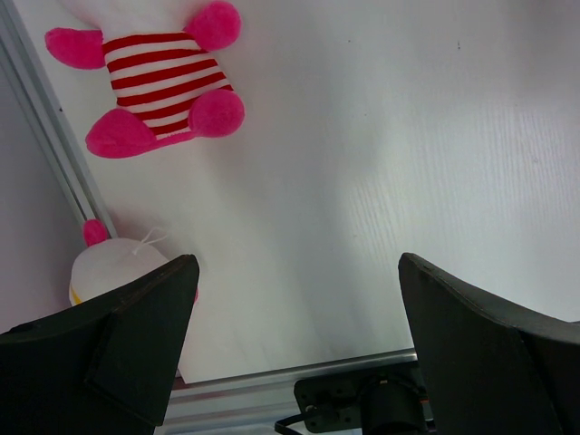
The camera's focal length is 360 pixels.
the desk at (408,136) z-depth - 302 mm
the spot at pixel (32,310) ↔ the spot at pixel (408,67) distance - 412 mm
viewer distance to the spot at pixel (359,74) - 291 mm
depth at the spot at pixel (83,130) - 334 mm
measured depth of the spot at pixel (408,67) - 286 mm
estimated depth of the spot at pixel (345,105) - 300 mm
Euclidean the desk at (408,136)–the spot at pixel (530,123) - 98 mm
